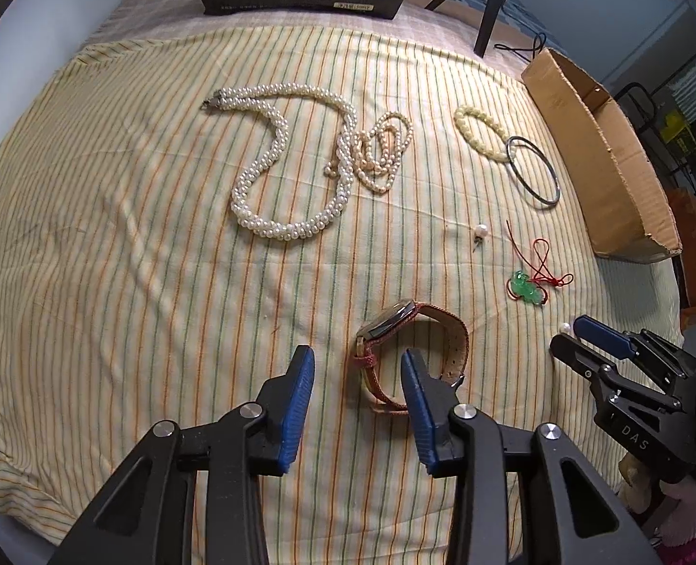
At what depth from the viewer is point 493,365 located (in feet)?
0.526

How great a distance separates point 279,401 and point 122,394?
0.110m

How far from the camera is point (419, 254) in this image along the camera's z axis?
16.8 centimetres

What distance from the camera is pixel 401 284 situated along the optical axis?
162 mm

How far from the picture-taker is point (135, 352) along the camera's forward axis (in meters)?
0.124

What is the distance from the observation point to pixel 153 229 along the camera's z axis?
140 millimetres

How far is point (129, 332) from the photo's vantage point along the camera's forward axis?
125 millimetres

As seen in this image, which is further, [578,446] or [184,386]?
[578,446]

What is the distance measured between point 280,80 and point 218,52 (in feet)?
0.253

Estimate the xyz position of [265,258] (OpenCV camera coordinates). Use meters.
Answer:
(-0.043, -0.013, 0.150)

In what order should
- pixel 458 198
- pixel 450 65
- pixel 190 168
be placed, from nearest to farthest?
pixel 190 168, pixel 458 198, pixel 450 65

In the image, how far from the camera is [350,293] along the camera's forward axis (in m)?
0.155

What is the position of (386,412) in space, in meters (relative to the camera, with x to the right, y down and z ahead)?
(0.020, 0.068, 0.144)

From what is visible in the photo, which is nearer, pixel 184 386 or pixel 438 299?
pixel 184 386

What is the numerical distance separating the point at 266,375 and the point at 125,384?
0.271 ft

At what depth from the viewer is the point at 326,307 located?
0.497 feet

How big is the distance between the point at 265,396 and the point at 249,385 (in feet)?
0.184
